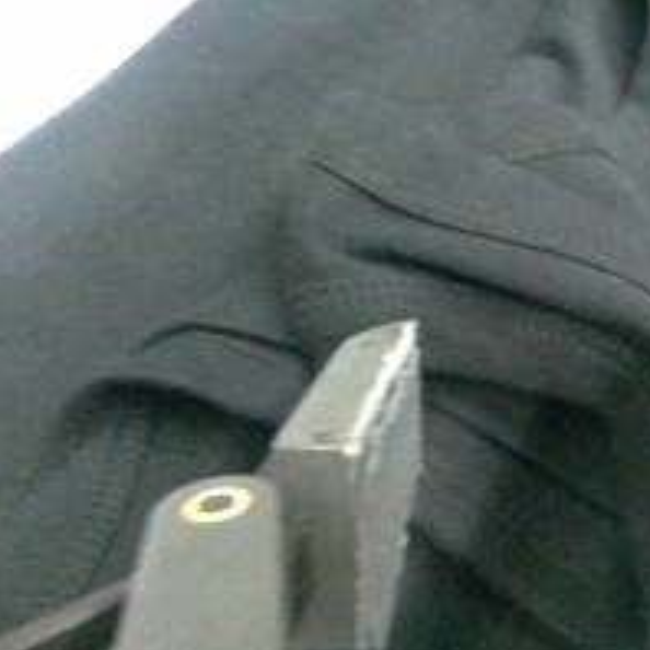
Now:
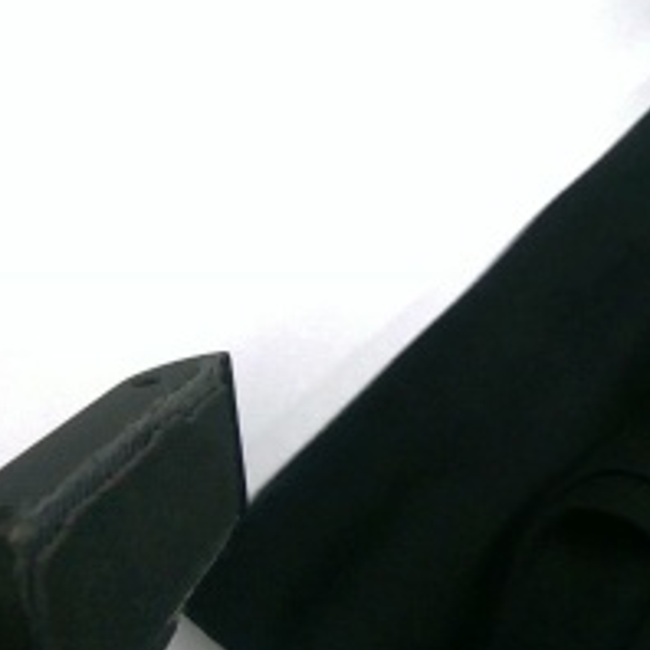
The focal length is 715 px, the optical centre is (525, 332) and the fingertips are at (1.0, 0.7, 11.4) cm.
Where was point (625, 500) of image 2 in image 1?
[198, 363]
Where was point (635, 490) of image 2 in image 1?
[215, 350]
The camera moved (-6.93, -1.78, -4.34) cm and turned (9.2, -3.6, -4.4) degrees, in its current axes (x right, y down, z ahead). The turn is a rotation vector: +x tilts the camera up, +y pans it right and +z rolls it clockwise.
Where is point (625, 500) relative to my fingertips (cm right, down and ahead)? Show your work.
Same point in image 1: (198, 363)
Lens distortion: small
With the camera's turn undone = (198, 363) rotated by (-9.2, 3.6, 4.4) degrees = (240, 454)
Shift in x = 240 - 625 = -385 px
Pixels from centre = 240 - 525 = -285 px
Depth = (focal length * move right - pixels from centre * move ahead) / shift = (715 * (-6.93) - (-285) * (-4.34)) / (-385) = (-4954.95 - 1236.9) / (-385) = -6191.85 / (-385) = 16.1 cm
Right of the camera = (x - centre x) * depth / focal length = (625 - 525) * 16.1 / 715 = 2.3 cm
Down from the camera = (y - centre y) * depth / focal length = (500 - 332) * 16.1 / 715 = 3.8 cm
Offset = (right, down, depth) - fingertips = (2.3, 3.8, 16.1) - (1.0, 0.7, 11.4) = (1.3, 3.1, 4.7) cm
Between the fingers? no
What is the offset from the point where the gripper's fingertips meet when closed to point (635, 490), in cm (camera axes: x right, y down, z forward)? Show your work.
Same point in image 1: (215, 350)
Lens distortion: small
With the camera's turn undone = (215, 350) rotated by (-9.2, 3.6, 4.4) degrees = (258, 442)
Shift in x = 258 - 635 = -377 px
Pixels from centre = 258 - 525 = -267 px
Depth = (focal length * move right - pixels from centre * move ahead) / shift = (715 * (-6.93) - (-267) * (-4.34)) / (-377) = (-4954.95 - 1158.78) / (-377) = -6113.73 / (-377) = 16.2 cm
Right of the camera = (x - centre x) * depth / focal length = (635 - 525) * 16.2 / 715 = 2.5 cm
Down from the camera = (y - centre y) * depth / focal length = (490 - 332) * 16.2 / 715 = 3.6 cm
Offset = (right, down, depth) - fingertips = (2.5, 3.6, 16.2) - (1.0, 0.7, 11.4) = (1.5, 2.9, 4.8) cm
Between the fingers? no
